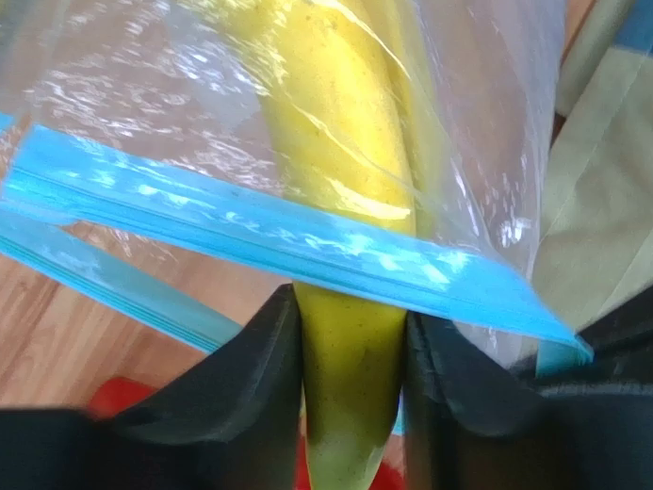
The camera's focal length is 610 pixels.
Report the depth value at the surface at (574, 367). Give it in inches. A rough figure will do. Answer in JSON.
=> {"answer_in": 6}
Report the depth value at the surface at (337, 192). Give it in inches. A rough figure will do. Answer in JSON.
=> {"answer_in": 4}
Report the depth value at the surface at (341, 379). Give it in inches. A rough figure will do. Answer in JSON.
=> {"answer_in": 5}
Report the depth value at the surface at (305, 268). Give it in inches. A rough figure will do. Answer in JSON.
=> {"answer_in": 4}
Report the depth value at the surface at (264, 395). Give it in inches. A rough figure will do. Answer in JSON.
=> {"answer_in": 3}
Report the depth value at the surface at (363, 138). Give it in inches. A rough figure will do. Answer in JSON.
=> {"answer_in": 4}
